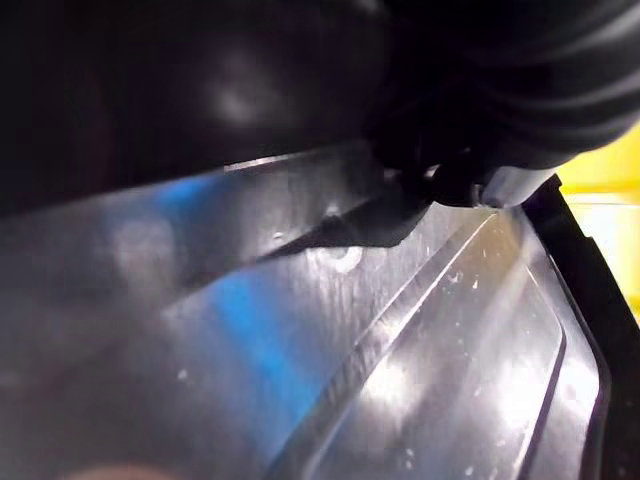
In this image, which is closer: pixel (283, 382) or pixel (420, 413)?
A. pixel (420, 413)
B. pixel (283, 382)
B. pixel (283, 382)

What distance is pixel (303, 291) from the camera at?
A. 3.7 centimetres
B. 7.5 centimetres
B. 7.5 centimetres

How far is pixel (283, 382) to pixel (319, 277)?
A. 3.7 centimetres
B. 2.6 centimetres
B. 2.6 centimetres

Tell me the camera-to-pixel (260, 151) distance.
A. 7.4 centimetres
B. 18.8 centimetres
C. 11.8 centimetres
A. 7.4 centimetres

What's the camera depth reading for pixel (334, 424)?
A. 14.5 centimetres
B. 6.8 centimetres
B. 6.8 centimetres

